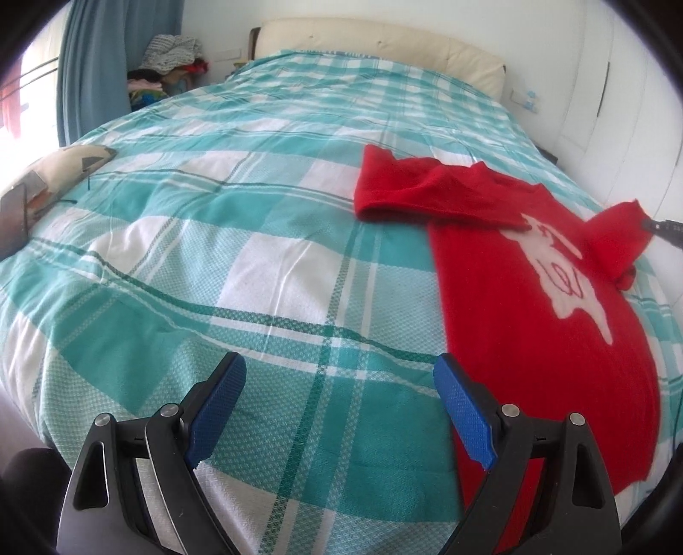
From the lens, the surface at (392,457) is about 9.9 centimetres away.
The distance between the lens and the surface at (202,125) is 43.4 centimetres.
The depth of the surface at (182,274) is 17.7 centimetres.
